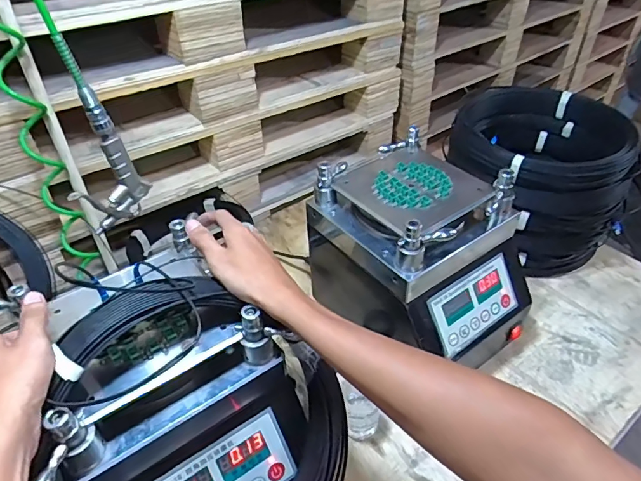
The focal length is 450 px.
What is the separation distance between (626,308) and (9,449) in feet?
2.964

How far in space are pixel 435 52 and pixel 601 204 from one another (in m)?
0.710

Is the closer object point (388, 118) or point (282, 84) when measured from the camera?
point (282, 84)

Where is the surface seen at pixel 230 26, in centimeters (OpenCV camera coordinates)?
(-17.6, -41.9, 88.5)

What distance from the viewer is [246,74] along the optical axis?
3.110 feet

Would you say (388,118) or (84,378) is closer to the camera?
(84,378)

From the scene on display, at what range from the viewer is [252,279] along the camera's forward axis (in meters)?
0.426

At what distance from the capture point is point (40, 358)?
362 mm

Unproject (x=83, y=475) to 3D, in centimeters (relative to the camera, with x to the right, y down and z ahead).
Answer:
(-20.2, 20.0, 38.3)

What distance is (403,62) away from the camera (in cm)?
123.0

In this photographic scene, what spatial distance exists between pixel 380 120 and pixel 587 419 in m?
0.881

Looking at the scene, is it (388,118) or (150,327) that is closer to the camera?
(150,327)

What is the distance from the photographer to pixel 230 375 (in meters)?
0.452

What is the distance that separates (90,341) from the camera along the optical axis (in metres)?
0.388

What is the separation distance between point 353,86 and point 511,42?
24.06 inches

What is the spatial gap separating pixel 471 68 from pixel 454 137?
75.4cm

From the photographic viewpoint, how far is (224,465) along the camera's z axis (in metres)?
0.461

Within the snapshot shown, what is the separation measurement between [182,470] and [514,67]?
60.40 inches

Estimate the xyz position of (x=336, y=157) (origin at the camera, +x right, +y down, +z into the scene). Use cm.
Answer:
(4.8, -24.9, 134.2)

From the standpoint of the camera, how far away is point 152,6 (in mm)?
768

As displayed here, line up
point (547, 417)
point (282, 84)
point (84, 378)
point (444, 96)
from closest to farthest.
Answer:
point (547, 417)
point (84, 378)
point (282, 84)
point (444, 96)

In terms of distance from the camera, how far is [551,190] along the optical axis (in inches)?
28.42

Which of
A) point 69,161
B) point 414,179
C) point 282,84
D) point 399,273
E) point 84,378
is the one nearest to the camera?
point 84,378
